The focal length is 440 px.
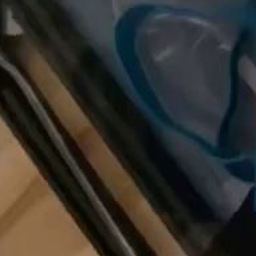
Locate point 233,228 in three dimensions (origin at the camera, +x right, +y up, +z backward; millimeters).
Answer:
(19, -19, -78)

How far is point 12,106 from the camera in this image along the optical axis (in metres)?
0.307

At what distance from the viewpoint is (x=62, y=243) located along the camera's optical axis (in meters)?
0.331

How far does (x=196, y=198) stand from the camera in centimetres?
25.2

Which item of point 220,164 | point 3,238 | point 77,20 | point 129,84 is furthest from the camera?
point 3,238

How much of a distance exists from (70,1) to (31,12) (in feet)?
0.078

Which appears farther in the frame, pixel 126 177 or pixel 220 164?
pixel 126 177

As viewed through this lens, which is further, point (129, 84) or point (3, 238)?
point (3, 238)

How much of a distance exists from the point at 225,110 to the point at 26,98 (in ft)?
0.449

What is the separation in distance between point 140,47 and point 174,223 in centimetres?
10.3

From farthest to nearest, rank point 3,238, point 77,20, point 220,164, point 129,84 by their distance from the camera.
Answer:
1. point 3,238
2. point 77,20
3. point 129,84
4. point 220,164

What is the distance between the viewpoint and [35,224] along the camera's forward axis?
34.3 centimetres

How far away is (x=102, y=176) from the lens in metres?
0.298

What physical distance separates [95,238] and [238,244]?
0.738 feet

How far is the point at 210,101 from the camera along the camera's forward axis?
0.239 m

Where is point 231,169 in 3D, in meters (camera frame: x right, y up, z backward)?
(0.056, -0.023, -0.231)

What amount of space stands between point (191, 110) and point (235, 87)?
0.104 ft

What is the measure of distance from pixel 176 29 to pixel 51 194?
0.154m

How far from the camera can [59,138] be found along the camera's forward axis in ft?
0.977

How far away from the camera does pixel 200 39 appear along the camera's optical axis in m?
0.237

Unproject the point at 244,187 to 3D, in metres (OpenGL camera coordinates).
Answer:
(0.064, -0.033, -0.236)

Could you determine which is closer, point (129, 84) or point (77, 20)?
point (129, 84)

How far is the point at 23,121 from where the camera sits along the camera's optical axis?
30.4 centimetres
